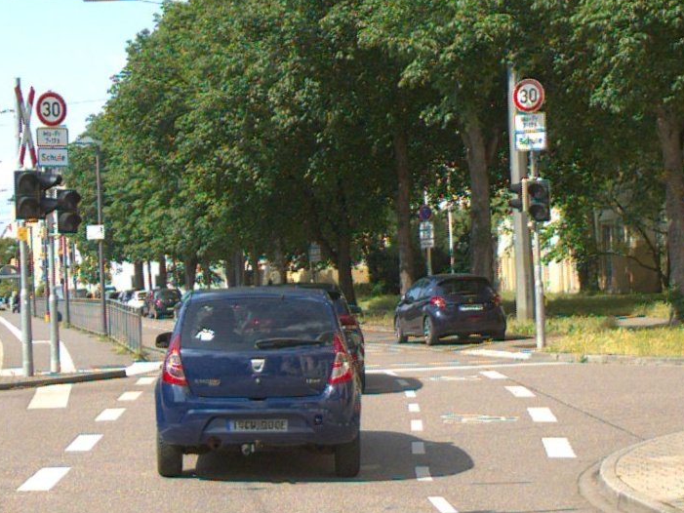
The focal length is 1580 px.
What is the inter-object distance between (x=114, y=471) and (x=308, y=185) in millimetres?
44053

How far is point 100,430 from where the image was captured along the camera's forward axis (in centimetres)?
1699

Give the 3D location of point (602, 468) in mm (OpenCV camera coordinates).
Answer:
(2231, 1737, 13586)

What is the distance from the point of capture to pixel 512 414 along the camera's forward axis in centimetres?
1792

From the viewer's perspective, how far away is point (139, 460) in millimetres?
14077

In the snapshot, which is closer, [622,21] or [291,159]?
[622,21]

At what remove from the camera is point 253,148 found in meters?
48.7

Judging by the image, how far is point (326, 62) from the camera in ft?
134

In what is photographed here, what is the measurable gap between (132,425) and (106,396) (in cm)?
458

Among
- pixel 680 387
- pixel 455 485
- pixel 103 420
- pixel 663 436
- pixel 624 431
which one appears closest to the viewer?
pixel 455 485

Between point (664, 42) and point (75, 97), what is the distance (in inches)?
407

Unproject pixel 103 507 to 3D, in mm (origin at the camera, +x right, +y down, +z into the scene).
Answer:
(-1696, 1701, 11127)

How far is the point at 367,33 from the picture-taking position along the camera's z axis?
105 feet

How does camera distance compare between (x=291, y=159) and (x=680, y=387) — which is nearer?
(x=680, y=387)

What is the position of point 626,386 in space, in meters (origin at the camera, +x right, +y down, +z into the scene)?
(3.77, 1.65, 21.04)

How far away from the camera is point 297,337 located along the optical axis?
41.9 ft

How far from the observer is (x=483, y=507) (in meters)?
11.3

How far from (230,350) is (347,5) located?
27.1 metres

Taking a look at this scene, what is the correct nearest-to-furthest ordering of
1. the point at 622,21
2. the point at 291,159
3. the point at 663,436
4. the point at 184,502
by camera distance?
the point at 184,502 → the point at 663,436 → the point at 622,21 → the point at 291,159

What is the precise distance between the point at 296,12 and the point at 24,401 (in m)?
20.9

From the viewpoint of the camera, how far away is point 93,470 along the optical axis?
13.3 m

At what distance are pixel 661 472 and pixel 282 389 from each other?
3009mm

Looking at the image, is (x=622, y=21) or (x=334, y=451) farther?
(x=622, y=21)
